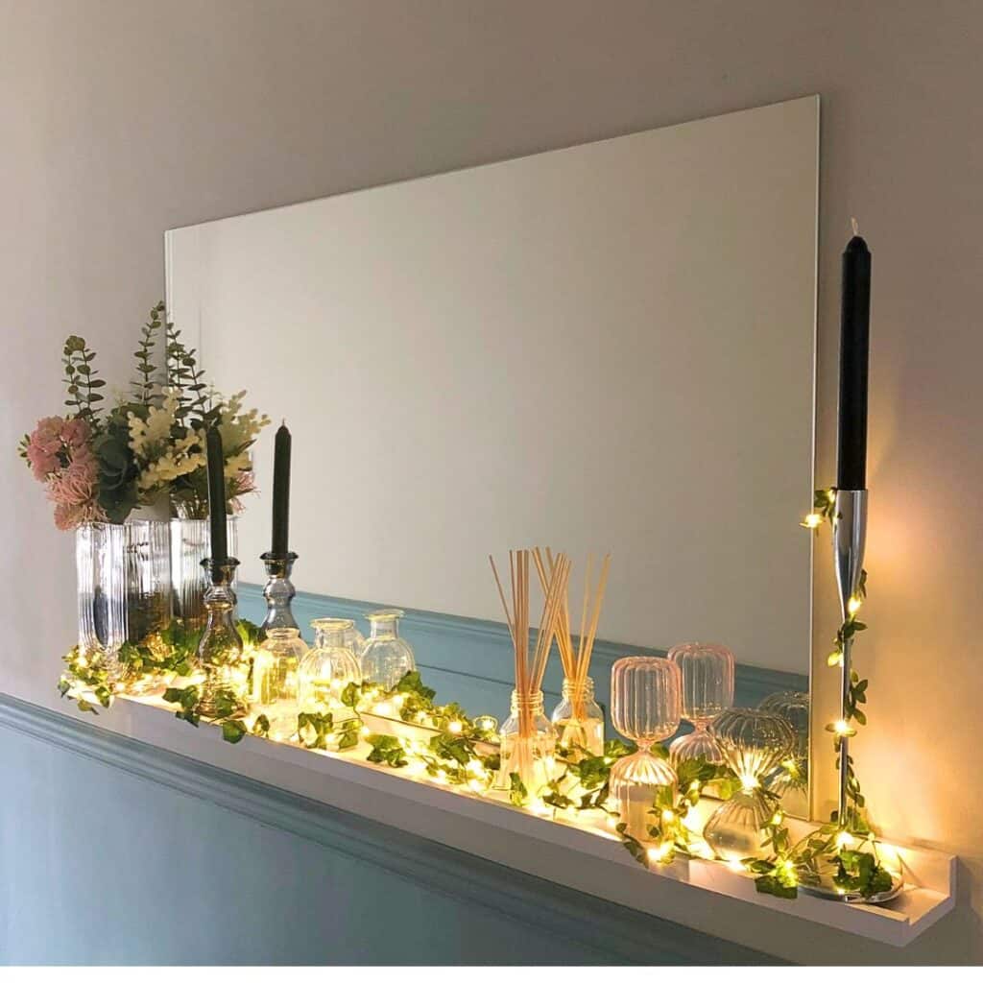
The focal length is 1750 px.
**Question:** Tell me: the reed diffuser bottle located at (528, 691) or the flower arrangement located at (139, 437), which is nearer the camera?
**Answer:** The reed diffuser bottle is closer to the camera.

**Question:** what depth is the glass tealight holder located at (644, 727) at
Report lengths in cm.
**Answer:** It's 149.1 centimeters away.

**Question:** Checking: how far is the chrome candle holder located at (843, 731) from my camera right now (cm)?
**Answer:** The depth is 140.7 centimeters.

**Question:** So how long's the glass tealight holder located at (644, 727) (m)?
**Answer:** around 0.156 meters

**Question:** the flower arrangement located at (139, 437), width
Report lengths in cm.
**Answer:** Approximately 25.3 centimeters.

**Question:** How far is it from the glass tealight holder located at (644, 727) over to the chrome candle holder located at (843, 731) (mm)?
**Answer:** Roughly 174 millimeters.

